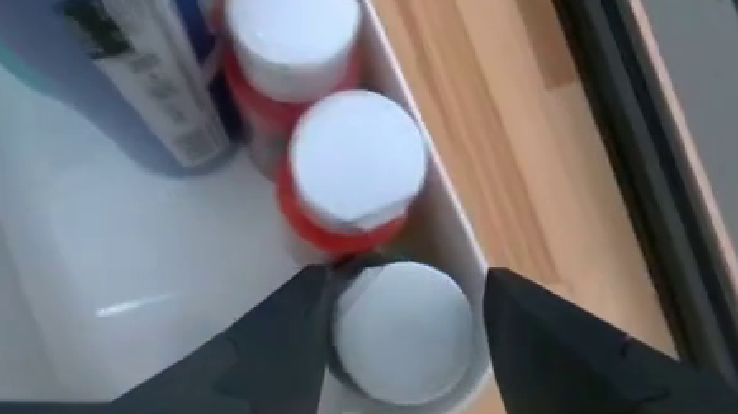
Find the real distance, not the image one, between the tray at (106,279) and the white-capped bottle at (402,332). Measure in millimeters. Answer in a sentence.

The distance is about 136 millimetres.

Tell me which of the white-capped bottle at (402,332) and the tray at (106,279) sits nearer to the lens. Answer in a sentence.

It looks like the white-capped bottle is nearer.

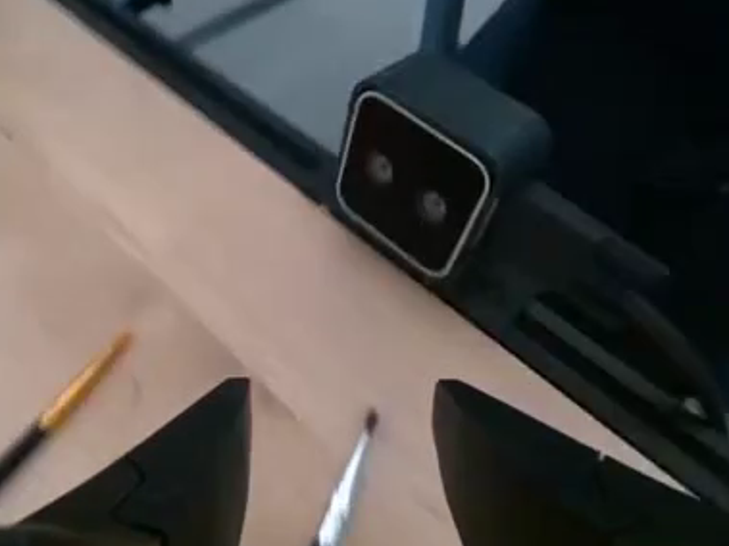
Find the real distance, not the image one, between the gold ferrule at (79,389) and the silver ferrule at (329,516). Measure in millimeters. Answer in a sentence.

The distance is about 74 millimetres.

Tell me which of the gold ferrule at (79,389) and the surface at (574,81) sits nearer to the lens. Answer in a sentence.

It looks like the gold ferrule at (79,389) is nearer.

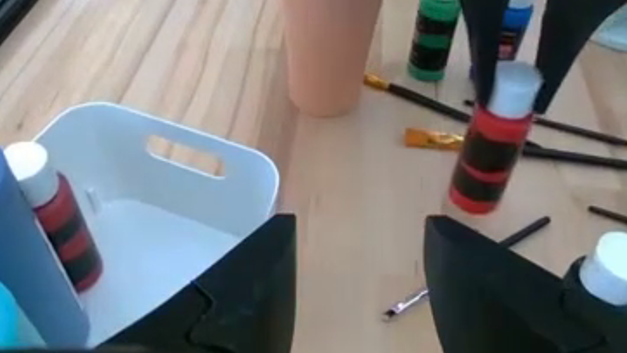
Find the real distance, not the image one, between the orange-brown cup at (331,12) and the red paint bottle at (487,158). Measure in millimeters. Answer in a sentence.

The distance is about 142 millimetres.

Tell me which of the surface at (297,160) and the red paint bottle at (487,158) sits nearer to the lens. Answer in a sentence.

It looks like the red paint bottle at (487,158) is nearer.

